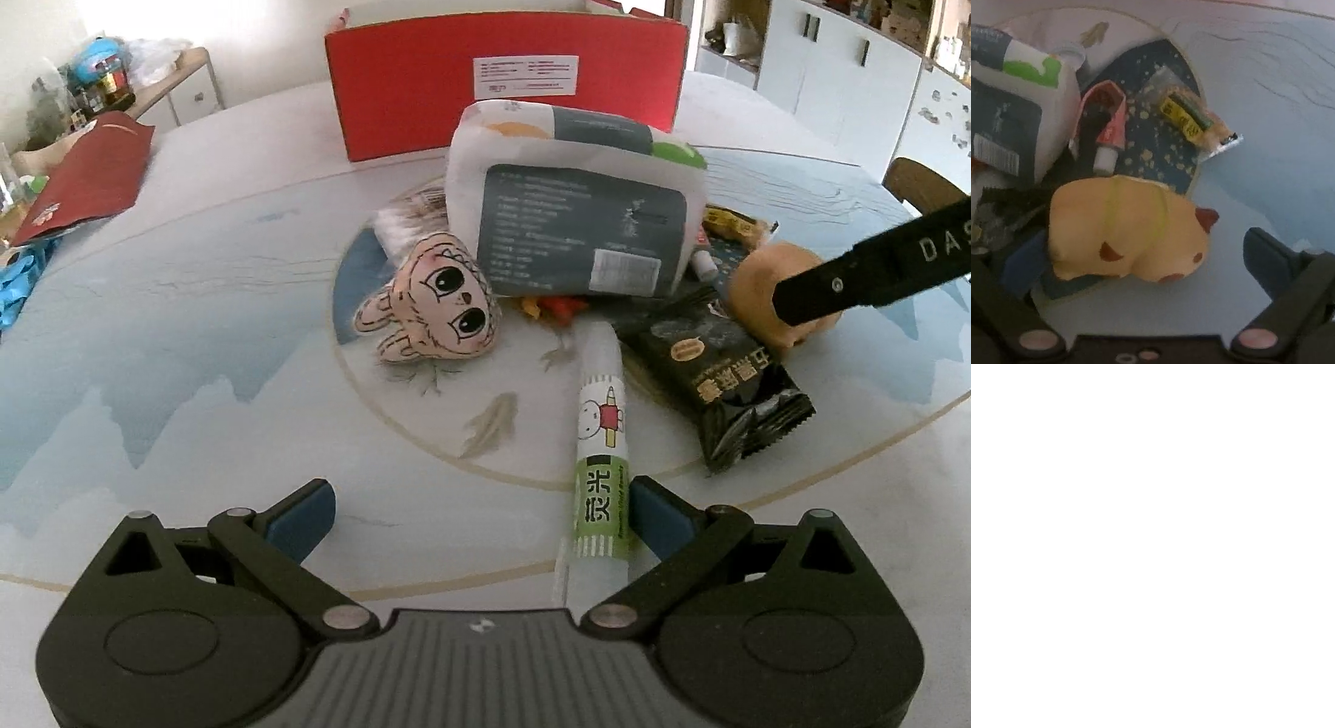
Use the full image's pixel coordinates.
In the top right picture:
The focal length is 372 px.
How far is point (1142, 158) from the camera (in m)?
0.217
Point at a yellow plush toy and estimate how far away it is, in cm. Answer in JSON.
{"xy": [1128, 234], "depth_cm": 12.9}
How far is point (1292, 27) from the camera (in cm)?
26.5
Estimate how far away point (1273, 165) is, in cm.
20.6
